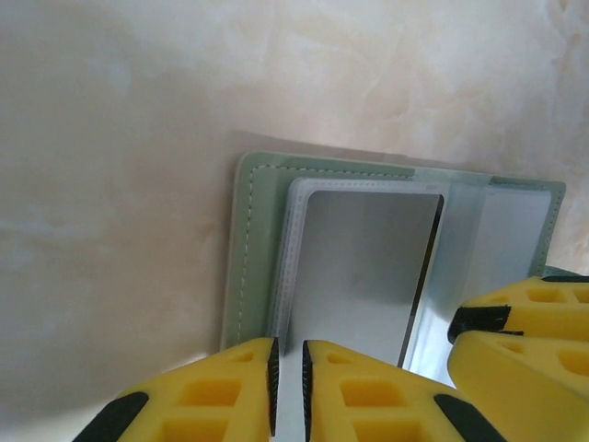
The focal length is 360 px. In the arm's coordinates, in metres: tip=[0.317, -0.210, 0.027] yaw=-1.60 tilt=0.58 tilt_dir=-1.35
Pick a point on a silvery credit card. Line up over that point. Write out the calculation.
Silvery credit card: at (369, 267)
Going straight down, the gripper lands at: (270, 334)
Gap right in the picture ≈ 0.036 m
Gap up in the picture ≈ 0.013 m
Picture right, in the arm's axes = (cos(yaw), sin(yaw)) = (cos(-1.60), sin(-1.60)) = (-0.029, -1.000)
Picture up, in the arm's axes = (-sin(yaw), cos(yaw)) = (1.000, -0.029)
Move = gap right × picture right + gap up × picture up = 0.036 × (-0.029, -1.000) + 0.013 × (1.000, -0.029) = (0.012, -0.036) m
Goal = tip + move = (0.317, -0.210) + (0.012, -0.036) = (0.329, -0.246) m
Distance to move = √(0.012² + (-0.036)²) = 0.038 m
Lined up before the move (within 0.02 m)? 0.038 ≥ 0.02, so no
